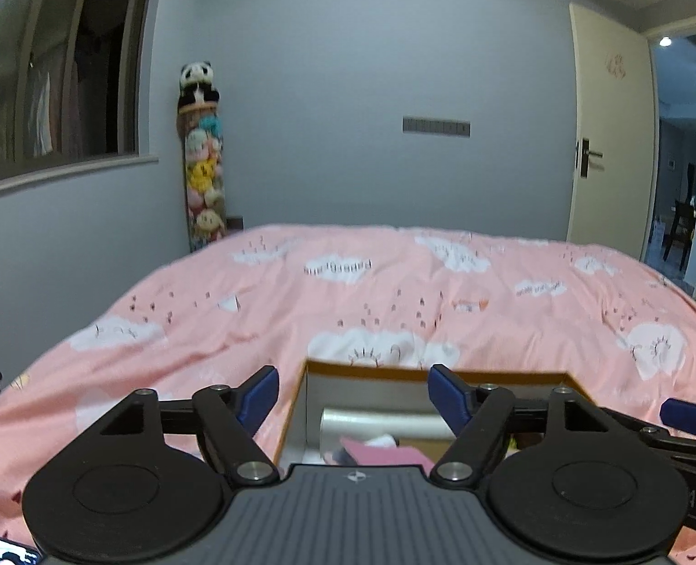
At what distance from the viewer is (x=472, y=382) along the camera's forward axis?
1.071ft

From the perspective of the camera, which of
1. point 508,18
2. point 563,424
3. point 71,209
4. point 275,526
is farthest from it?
point 508,18

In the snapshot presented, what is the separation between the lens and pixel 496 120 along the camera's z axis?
6.008 feet

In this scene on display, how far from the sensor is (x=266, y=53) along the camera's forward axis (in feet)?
5.947

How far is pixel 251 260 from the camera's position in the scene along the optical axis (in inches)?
37.26

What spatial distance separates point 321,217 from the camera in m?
2.193

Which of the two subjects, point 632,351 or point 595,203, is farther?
point 595,203

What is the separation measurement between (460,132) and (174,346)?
2020 millimetres

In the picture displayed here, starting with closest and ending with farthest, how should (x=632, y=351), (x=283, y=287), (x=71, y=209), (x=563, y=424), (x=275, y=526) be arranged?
(x=275, y=526), (x=563, y=424), (x=632, y=351), (x=283, y=287), (x=71, y=209)

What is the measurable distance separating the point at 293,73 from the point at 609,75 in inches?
84.79

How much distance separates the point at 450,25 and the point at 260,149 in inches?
58.98

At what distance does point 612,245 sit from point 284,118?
2.427 m

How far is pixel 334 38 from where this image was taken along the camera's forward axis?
69.26 inches

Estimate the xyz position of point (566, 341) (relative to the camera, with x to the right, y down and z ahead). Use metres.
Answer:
(0.333, 0.088, 0.439)

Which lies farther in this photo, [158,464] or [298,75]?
[298,75]

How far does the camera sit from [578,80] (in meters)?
1.547

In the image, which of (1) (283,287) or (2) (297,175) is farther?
(2) (297,175)

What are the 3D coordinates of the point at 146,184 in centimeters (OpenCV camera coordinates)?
(-115.8, -57.1, 165.9)

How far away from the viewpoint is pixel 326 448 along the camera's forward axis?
31.8cm

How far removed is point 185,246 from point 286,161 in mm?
879

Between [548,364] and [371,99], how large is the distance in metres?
1.954

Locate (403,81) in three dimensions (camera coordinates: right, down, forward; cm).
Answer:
(33.6, -125.0, 183.7)

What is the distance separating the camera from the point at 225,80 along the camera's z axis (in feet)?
6.189
